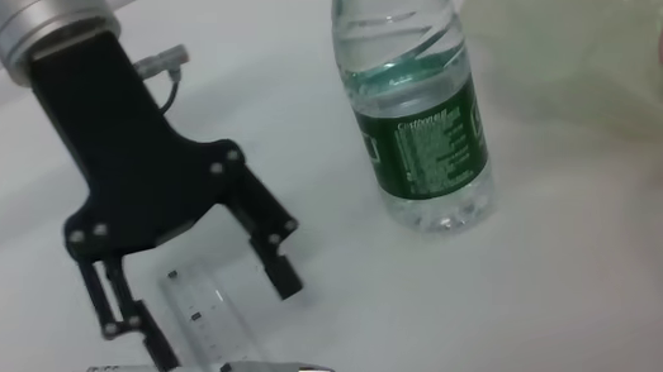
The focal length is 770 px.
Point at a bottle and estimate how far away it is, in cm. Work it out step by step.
Pixel: (399, 46)
Edge pixels: (342, 76), (464, 49)
Apparent size = √((464 − 342)² + (76 − 49)²) = 125 px
Actual size ≈ 5.7 cm
Depth = focal length × actual size / apparent size = 770 × 5.7 / 125 = 35.1 cm
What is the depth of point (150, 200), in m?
0.323
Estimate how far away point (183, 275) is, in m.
0.456
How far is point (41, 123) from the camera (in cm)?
67.9
